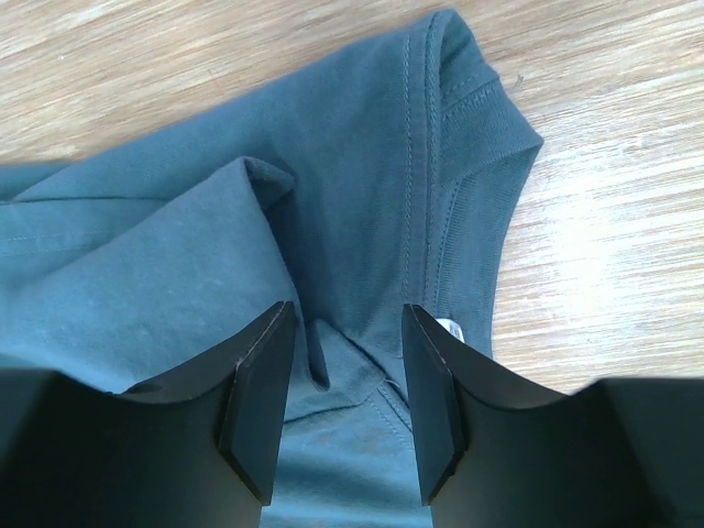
distance from camera to the surface at <605, 336> = 165 millimeters
range the surface at <303, 187> to the surface at <609, 366> = 140 millimeters
direct distance the surface at <605, 336>–the surface at <541, 130> = 83 millimeters
the surface at <174, 304> distance from viewpoint = 175 millimeters
